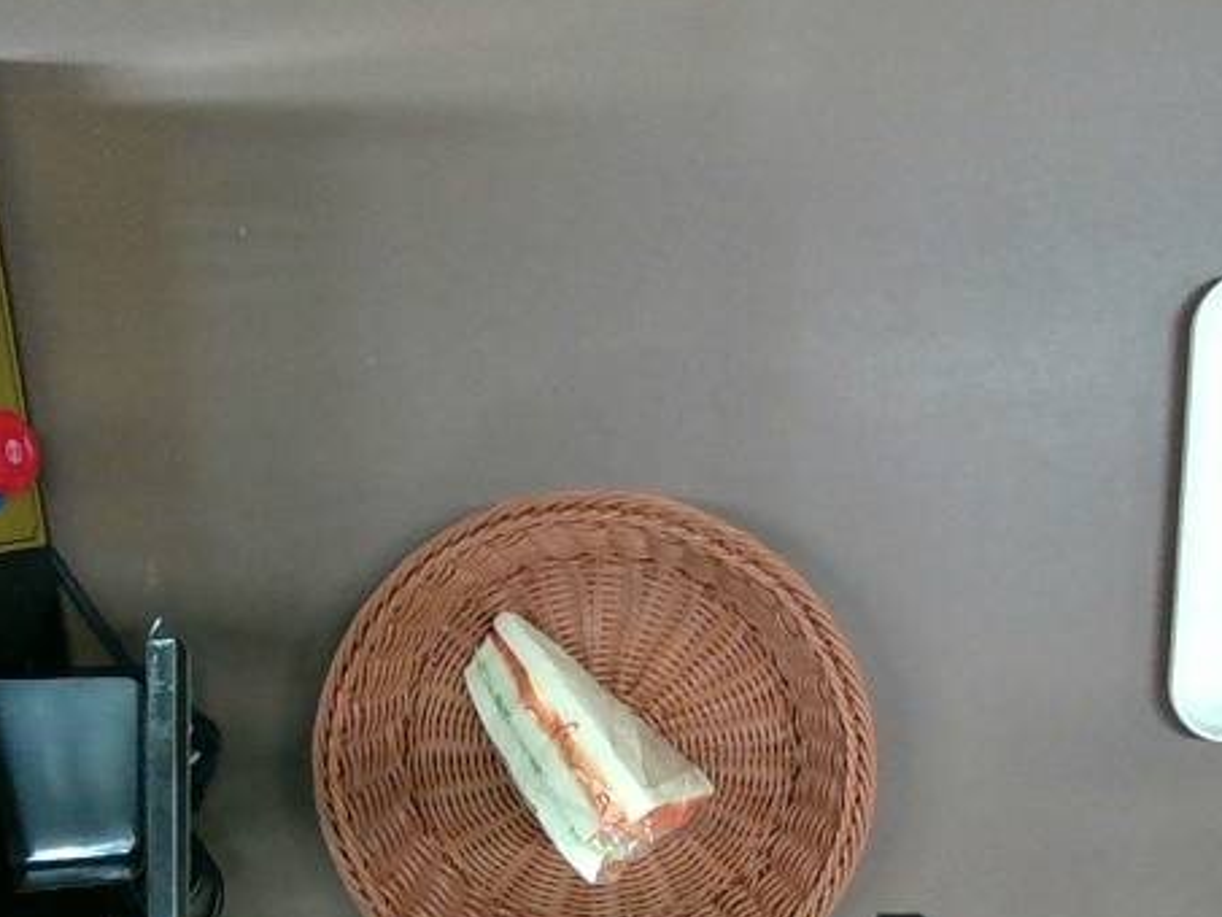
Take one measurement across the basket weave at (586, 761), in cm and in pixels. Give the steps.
True size ≈ 28.8 cm
Edges: (314, 761), (872, 761)
Size in the image = 872 - 314 = 558 px
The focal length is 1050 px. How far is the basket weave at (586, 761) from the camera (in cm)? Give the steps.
Depth = focal length * true size / size in the image = 1050 * 28.8 / 558 = 54.2 cm
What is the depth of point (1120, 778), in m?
0.61
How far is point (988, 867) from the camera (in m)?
0.62
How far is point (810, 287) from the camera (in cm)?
57.2
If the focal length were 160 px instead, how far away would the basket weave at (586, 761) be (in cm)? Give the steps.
Depth = focal length * true size / size in the image = 160 * 28.8 / 558 = 8.3 cm
